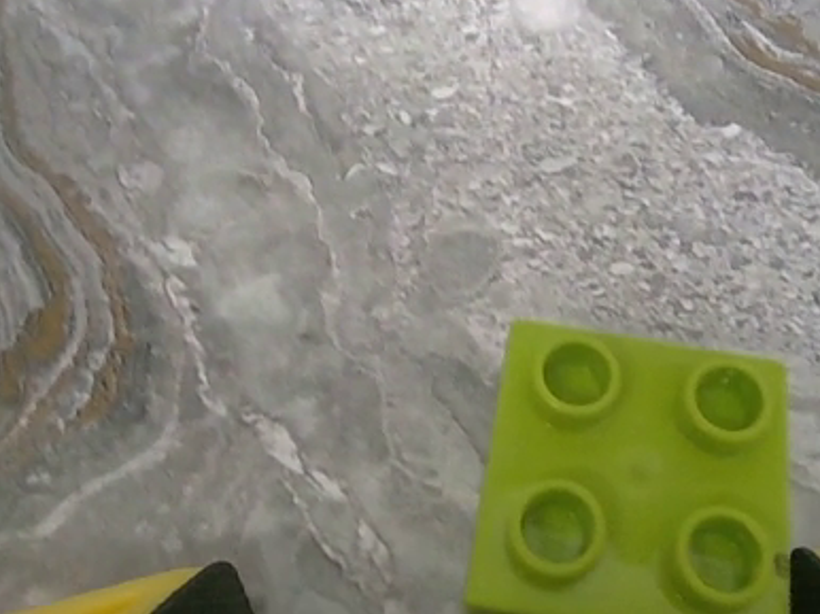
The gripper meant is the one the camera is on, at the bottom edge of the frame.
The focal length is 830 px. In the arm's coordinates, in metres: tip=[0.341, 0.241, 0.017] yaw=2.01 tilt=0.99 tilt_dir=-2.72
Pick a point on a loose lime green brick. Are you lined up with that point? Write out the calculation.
Loose lime green brick: pixel (642, 496)
Where the gripper would land, going straight down: (505, 597)
Gap right in the picture: about 0.014 m
Gap up in the picture: about 0.007 m
Picture right, in the arm's axes = (cos(yaw), sin(yaw)) = (cos(2.01), sin(2.01)) = (-0.425, 0.905)
Picture up, in the arm's axes = (-sin(yaw), cos(yaw)) = (-0.905, -0.425)
Move = gap right * picture right + gap up * picture up = 0.014 * (-0.425, 0.905) + 0.007 * (-0.905, -0.425) = (-0.012, 0.010) m
Target = tip + move = (0.341, 0.241) + (-0.012, 0.010) = (0.329, 0.251) m
Length of the move = sqrt((-0.012)^2 + 0.010^2) = 0.016 m
Lined up (within 0.02 m)? 0.016 < 0.02, so yes
